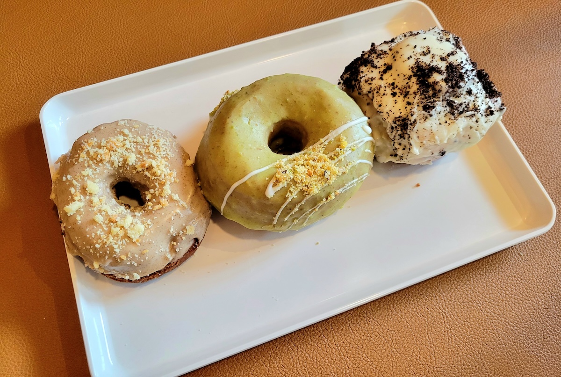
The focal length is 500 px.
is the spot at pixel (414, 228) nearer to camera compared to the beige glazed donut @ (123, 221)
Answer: no
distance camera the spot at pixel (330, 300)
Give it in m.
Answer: About 0.281 meters.
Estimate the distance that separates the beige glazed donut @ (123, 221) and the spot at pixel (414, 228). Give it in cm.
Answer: Roughly 16.5 centimeters in a straight line.
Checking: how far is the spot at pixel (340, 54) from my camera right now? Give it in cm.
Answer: Around 33.7 centimeters.
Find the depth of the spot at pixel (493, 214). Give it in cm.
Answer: Maybe 30.7 centimeters.
